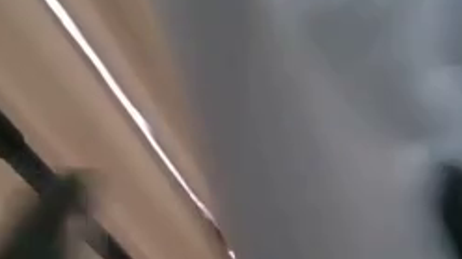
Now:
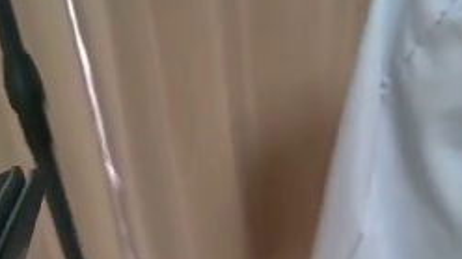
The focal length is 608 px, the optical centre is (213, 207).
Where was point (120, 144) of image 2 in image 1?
[129, 86]
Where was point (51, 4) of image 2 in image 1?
out of view
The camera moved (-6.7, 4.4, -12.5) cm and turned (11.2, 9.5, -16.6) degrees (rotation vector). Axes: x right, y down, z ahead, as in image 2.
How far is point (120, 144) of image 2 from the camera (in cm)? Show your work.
Match in image 1: (129, 86)
Lens distortion: small
Without the rotation = (129, 86) rotated by (-11.2, -9.5, 16.6) degrees = (49, 169)
Shift in x = 49 - 120 = -71 px
Pixels from centre = 49 - 213 = -164 px
Depth = (focal length * move right - pixels from centre * move ahead) / shift = (608 * (-6.7) - (-164) * (-12.5)) / (-71) = (-4073.6 - 2050) / (-71) = -6123.6 / (-71) = 86.2 cm
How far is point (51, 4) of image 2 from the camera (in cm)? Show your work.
Match in image 1: out of view, so can't triangulate
Depth by eye: about 70.2 cm
